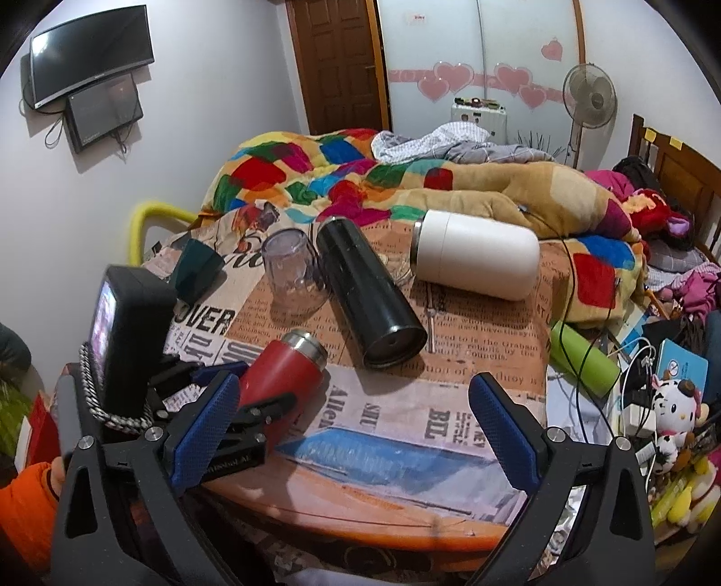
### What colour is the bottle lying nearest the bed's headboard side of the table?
The bottle there is white.

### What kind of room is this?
It looks like a cluttered bedroom with a table in front of the bed.

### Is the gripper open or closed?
It's open.

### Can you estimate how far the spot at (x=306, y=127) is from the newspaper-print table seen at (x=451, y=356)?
301.1 centimetres

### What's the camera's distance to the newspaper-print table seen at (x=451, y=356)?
26.0 centimetres

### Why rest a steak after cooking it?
Resting lets the juices settle back through the meat, so fewer run out when it's cut.

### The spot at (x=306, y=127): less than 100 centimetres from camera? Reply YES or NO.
NO

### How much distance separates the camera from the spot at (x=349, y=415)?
23.8 centimetres

